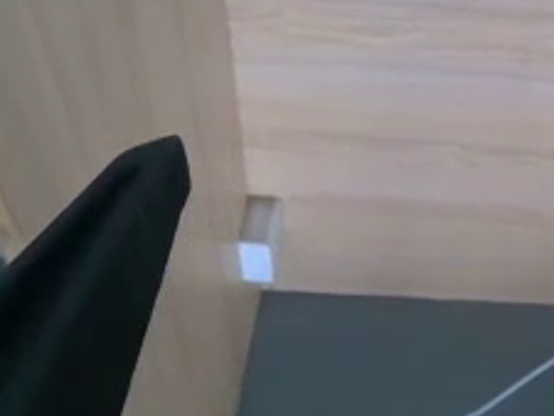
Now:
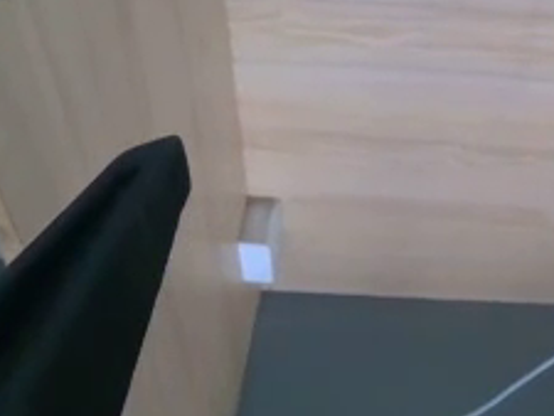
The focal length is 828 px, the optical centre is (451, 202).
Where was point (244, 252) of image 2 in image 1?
[245, 251]
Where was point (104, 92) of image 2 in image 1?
[105, 91]
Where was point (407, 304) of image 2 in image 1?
[408, 304]
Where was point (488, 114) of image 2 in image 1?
[489, 114]
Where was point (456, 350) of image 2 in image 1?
[457, 350]
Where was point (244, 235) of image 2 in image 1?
[245, 234]
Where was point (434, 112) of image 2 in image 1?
[435, 111]
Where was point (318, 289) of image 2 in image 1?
[319, 289]
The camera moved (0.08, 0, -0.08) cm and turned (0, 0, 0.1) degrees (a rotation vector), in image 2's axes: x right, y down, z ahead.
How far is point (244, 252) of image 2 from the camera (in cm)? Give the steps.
Match in image 1: (245, 251)
Lens distortion: small
With the camera's turn undone = (245, 251) rotated by (0, 0, -0.1) degrees = (245, 251)
Parallax in x = 245 - 244 = 1 px, too small to triangulate
Depth by eye ~ 102.9 cm
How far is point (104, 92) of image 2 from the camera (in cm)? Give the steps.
Match in image 1: (105, 91)
Lens distortion: small
With the camera's turn undone = (105, 91) rotated by (0, 0, -0.1) degrees = (105, 92)
Parallax in x = 105 - 104 = 1 px, too small to triangulate
Depth by eye ~ 51.7 cm
